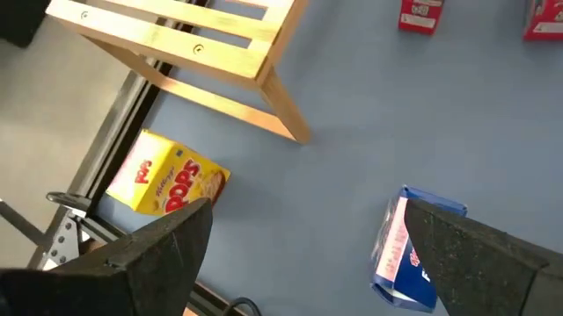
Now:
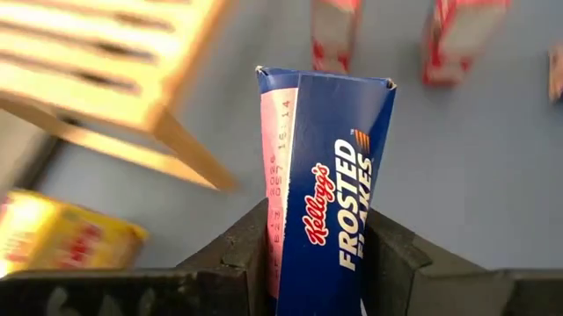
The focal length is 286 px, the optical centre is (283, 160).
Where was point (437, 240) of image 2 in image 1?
[515, 209]
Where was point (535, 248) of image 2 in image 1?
out of view
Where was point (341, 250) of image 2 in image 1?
moved
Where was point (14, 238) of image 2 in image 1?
[140, 165]
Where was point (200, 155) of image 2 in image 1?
[288, 107]
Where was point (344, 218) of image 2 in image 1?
moved
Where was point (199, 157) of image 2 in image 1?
[286, 108]
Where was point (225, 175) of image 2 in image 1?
[304, 127]
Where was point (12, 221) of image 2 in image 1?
[137, 152]
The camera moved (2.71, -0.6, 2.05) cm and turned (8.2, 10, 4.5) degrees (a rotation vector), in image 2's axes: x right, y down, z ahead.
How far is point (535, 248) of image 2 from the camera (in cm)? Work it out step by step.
Match in image 1: out of view, so can't triangulate
Estimated depth ≈ 27.6 cm
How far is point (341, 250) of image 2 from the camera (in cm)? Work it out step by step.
Match in image 1: it moved, so can't triangulate
Estimated depth ≈ 7.4 cm
